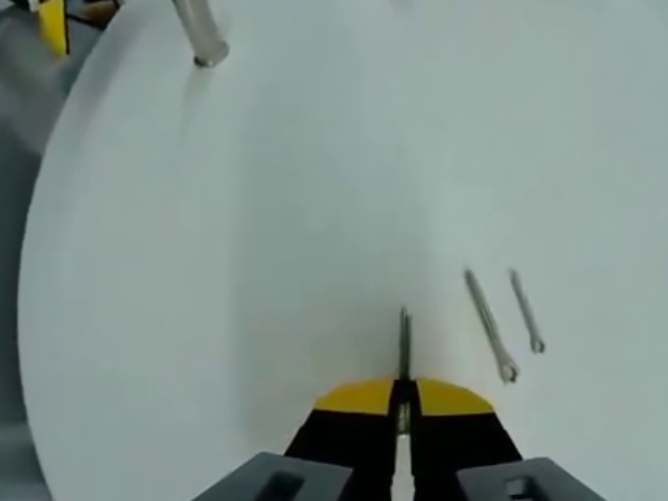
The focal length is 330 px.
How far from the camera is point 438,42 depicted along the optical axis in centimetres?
17.5

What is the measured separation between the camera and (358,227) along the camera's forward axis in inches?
5.63

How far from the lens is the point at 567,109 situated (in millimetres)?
153

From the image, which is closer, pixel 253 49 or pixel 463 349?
pixel 463 349

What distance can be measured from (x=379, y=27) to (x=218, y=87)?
113 mm

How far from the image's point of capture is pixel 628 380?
4.19 inches

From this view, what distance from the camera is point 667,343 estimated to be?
0.350ft

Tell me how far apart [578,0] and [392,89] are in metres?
0.278

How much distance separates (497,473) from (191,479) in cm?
13.9

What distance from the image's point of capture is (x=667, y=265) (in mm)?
119

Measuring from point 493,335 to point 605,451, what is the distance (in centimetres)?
9.6

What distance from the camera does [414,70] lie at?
168 mm

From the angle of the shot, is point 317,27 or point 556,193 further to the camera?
point 317,27

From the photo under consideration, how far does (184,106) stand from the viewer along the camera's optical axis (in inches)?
6.93

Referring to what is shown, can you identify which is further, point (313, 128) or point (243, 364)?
point (313, 128)

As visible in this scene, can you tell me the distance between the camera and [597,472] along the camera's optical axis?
0.313 feet

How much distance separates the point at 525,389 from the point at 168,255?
0.176 meters

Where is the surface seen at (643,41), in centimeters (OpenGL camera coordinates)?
(32.3, 23.2, -17.7)

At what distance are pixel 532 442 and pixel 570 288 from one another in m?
0.075

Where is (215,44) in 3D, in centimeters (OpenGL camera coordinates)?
(-8.4, 12.9, -17.3)

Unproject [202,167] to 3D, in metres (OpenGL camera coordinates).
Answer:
(-0.071, 0.042, -0.161)
